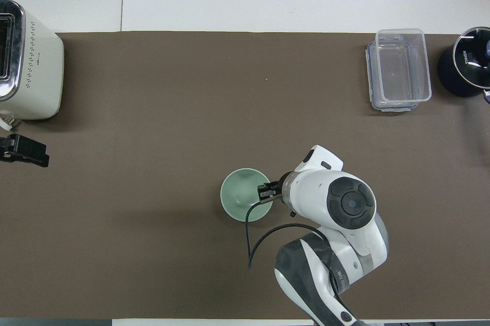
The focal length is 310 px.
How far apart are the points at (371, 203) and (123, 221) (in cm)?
66.8
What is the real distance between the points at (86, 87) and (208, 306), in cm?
69.4
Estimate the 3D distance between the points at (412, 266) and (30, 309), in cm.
100.8
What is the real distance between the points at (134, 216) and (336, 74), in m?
0.69
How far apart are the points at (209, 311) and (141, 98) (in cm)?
61.3
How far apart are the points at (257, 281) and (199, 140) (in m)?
0.41
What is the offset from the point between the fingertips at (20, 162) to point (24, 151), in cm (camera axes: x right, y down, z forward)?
6.8, -1.5, -8.5
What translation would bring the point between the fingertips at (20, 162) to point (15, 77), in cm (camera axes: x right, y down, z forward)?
-14.0, -19.4, 17.4
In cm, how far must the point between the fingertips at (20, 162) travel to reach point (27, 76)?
31.1
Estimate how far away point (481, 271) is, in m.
0.82
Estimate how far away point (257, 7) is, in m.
0.92
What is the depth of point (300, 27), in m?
0.91
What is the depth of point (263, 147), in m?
0.86
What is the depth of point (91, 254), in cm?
82.2
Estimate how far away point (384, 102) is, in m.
0.86
